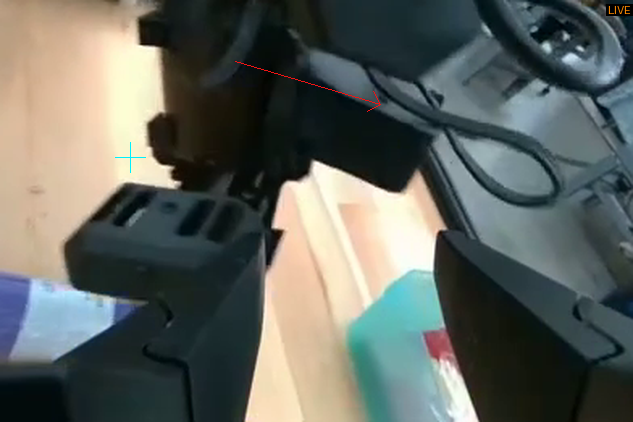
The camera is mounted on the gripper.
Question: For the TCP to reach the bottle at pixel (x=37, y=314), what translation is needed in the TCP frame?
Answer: left: 12.6 cm; down: 8.2 cm; forward: 9.0 cm

